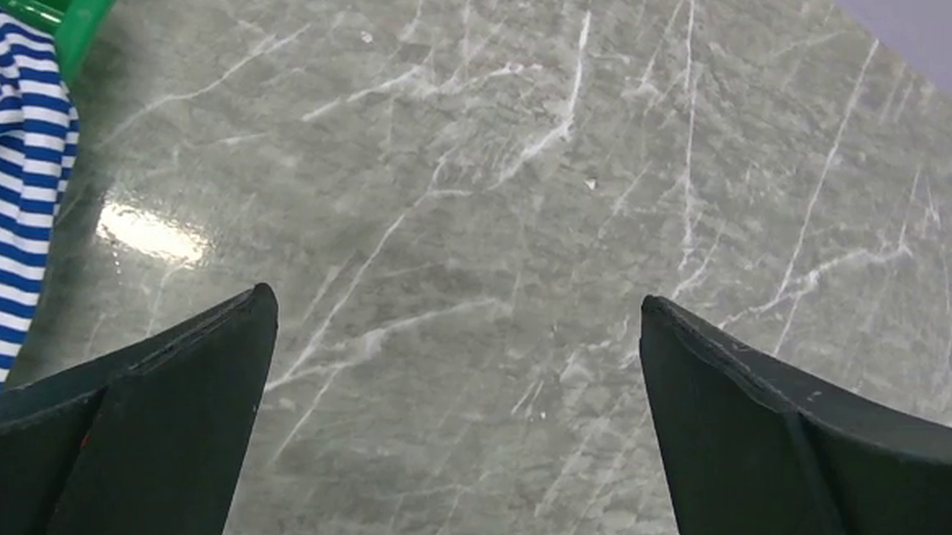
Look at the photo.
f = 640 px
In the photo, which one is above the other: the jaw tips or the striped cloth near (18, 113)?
The striped cloth near (18, 113) appears above the jaw tips in the photo.
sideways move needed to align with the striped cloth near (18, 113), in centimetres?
It comes to 16.5 centimetres to the left.
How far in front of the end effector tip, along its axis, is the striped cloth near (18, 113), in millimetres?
Roughly 97 millimetres.
